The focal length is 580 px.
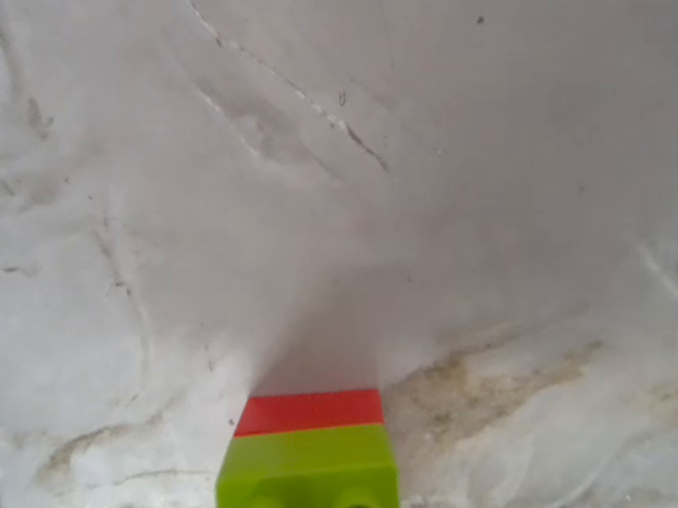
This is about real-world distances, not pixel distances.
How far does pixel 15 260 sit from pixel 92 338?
2.4cm

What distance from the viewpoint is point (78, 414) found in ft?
0.465

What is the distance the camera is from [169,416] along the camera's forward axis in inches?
5.58

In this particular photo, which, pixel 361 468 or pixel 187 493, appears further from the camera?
pixel 187 493

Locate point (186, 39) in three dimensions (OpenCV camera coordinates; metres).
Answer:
(-0.034, -0.045, 0.132)

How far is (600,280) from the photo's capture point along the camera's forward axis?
13.7 cm

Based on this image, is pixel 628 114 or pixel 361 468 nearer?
pixel 361 468

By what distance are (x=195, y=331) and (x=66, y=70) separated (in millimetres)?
63

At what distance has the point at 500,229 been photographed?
0.136 meters

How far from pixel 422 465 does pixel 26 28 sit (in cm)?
13.1

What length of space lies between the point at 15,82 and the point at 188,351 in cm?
6.9

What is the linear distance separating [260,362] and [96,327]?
0.128 feet

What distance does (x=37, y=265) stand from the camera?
0.138 metres

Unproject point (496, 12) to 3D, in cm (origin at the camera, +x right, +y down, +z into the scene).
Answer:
(3.6, -5.1, 13.0)

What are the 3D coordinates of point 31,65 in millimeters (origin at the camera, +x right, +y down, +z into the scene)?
(-69, -40, 133)

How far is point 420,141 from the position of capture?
13.4 cm

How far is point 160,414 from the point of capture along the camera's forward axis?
0.465ft

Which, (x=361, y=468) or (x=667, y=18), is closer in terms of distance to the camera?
(x=361, y=468)

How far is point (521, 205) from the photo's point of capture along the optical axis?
13.5 centimetres

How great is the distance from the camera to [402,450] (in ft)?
0.467

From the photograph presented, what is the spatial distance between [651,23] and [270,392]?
4.69 inches
